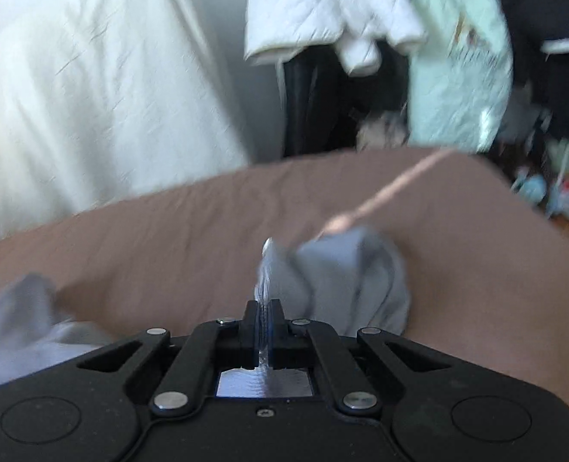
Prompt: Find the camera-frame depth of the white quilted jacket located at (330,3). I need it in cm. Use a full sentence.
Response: The depth of the white quilted jacket located at (330,3) is 65.3 centimeters.

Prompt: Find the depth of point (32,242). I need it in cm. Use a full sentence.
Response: The depth of point (32,242) is 50.2 centimeters.

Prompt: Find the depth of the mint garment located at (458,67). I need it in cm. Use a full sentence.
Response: The depth of the mint garment located at (458,67) is 80.8 centimeters.

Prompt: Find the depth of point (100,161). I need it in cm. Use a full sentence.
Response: The depth of point (100,161) is 76.5 centimeters.

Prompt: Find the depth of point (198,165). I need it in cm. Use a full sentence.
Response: The depth of point (198,165) is 83.6 centimeters.

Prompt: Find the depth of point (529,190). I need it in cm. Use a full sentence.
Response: The depth of point (529,190) is 109.3 centimeters.

